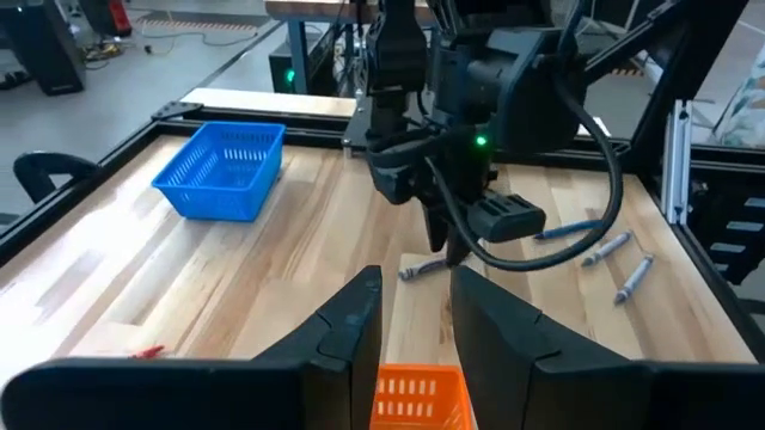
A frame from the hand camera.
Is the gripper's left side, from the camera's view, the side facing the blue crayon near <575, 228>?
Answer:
no
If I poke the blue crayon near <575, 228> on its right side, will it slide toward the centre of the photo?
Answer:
yes
